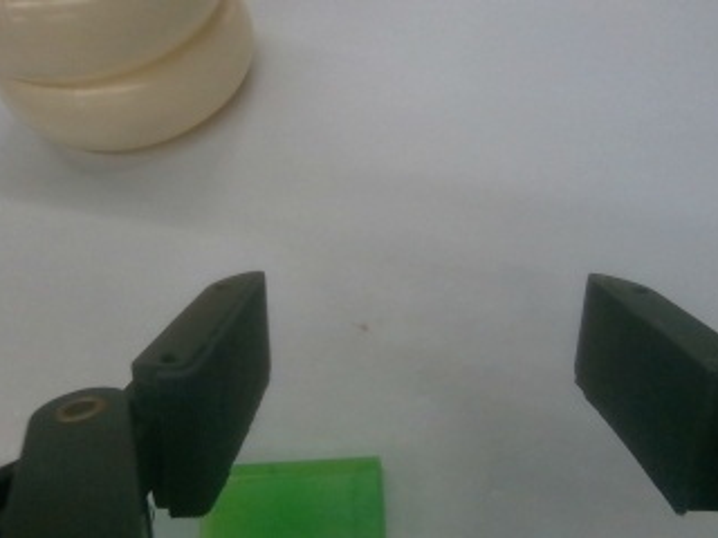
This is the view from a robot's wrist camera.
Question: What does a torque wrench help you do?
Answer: It lets you tighten a bolt or nut to a chosen torque.

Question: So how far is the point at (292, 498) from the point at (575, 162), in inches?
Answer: 5.8 inches

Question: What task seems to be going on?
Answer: The gripper seems to be getting ready to pick something up, though it isn't holding anything yet.

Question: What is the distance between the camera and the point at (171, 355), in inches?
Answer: 2.8 inches

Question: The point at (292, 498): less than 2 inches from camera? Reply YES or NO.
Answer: NO

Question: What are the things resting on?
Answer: A plain whitish surface

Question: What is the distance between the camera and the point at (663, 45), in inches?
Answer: 8.1 inches

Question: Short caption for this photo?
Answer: Open gripper over a white surface

